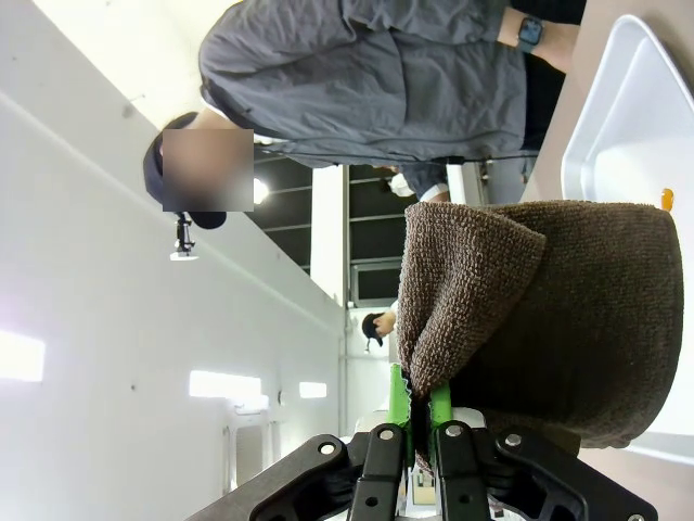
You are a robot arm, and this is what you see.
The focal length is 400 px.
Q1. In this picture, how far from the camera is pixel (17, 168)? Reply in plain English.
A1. In this image, the depth of pixel (17, 168) is roughly 124 cm.

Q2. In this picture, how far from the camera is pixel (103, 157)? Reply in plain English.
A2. In this image, the depth of pixel (103, 157) is roughly 179 cm.

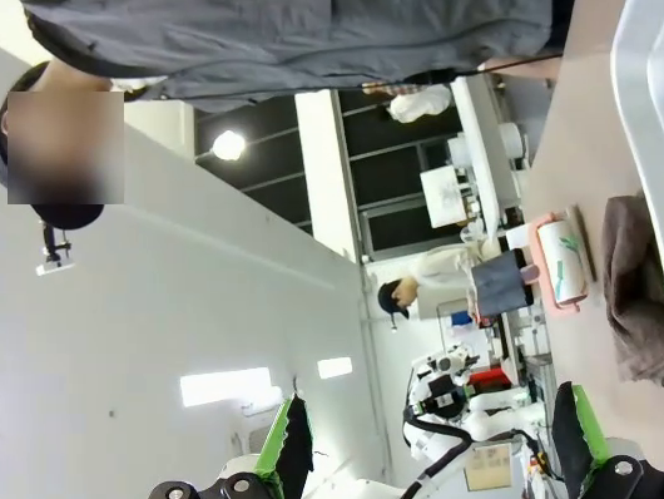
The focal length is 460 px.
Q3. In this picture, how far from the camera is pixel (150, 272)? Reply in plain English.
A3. In this image, the depth of pixel (150, 272) is roughly 237 cm.

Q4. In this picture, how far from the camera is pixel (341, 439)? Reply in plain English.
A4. In this image, the depth of pixel (341, 439) is roughly 419 cm.

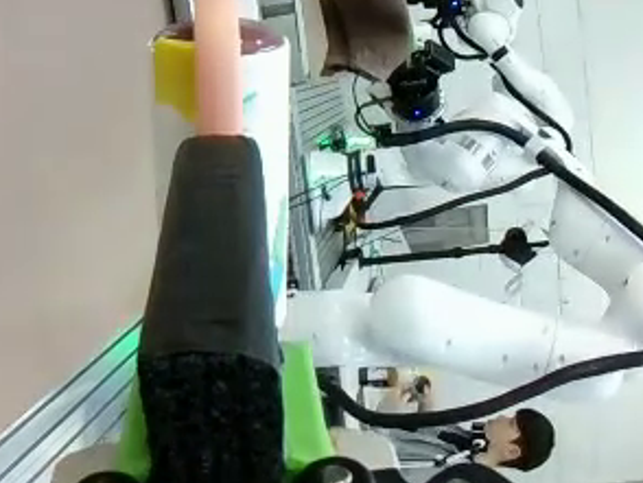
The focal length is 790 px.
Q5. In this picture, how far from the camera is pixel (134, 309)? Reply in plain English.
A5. In this image, the depth of pixel (134, 309) is roughly 68 cm.

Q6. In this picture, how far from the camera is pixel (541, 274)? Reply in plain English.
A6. In this image, the depth of pixel (541, 274) is roughly 404 cm.

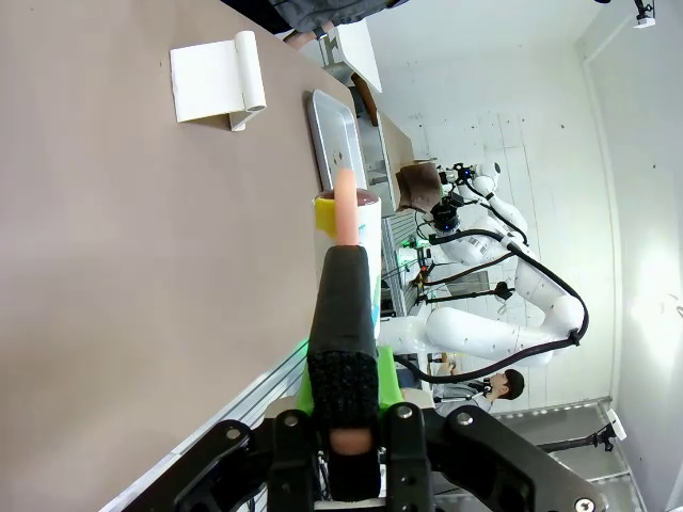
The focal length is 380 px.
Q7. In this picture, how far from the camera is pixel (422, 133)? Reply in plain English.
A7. In this image, the depth of pixel (422, 133) is roughly 395 cm.

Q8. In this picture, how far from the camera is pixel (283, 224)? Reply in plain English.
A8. In this image, the depth of pixel (283, 224) is roughly 65 cm.

